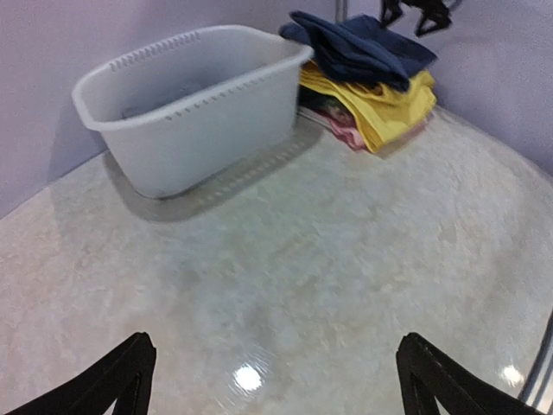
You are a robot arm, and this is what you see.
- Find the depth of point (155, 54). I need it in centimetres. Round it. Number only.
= 46
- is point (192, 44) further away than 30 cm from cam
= Yes
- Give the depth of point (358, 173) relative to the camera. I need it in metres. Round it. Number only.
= 0.42
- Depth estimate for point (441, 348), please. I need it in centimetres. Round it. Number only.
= 25
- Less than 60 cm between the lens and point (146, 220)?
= Yes
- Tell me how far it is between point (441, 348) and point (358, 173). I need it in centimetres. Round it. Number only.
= 27
